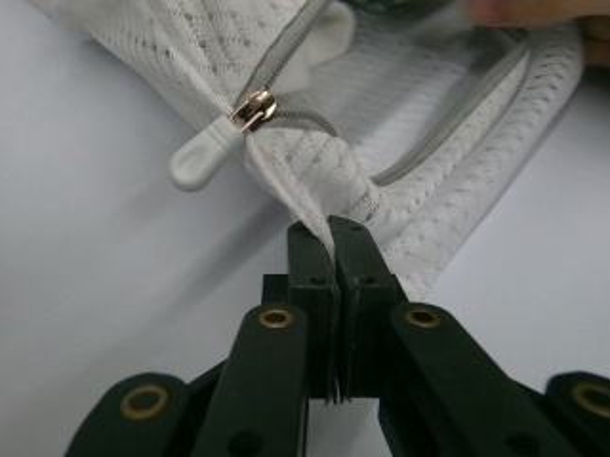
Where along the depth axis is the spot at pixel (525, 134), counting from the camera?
Approx. 7 inches

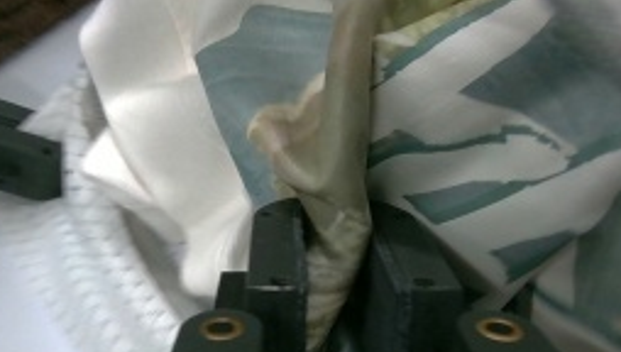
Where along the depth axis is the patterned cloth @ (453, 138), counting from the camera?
Approx. 3 inches

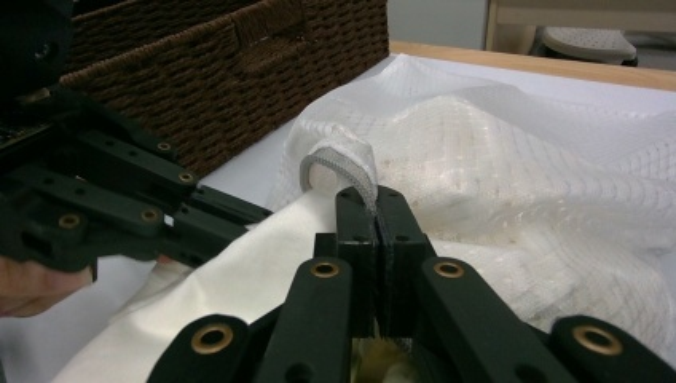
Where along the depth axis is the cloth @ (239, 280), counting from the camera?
Approx. 5 inches

